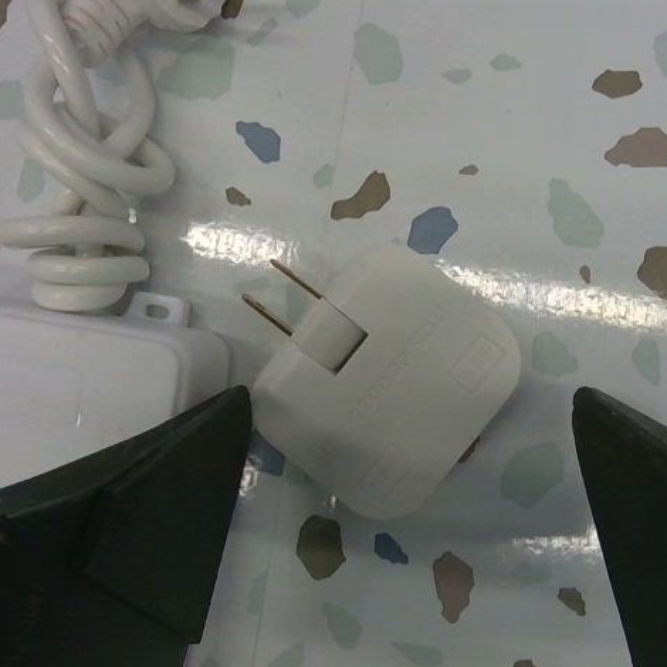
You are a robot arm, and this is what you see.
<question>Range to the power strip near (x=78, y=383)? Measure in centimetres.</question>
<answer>13.4 centimetres</answer>
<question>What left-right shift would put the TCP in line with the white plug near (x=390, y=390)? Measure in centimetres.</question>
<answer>left: 0.5 centimetres</answer>
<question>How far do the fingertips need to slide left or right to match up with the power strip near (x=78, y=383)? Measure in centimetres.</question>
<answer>left: 8.0 centimetres</answer>
